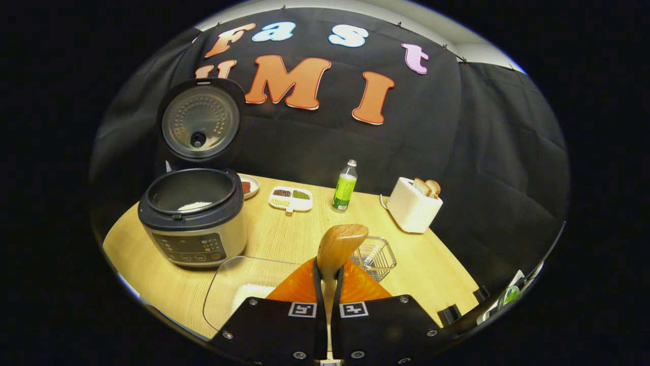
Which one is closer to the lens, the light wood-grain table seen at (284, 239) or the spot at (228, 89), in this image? The spot at (228, 89).
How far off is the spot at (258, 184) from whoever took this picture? Around 25.2 inches.
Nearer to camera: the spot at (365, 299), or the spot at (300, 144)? The spot at (365, 299).
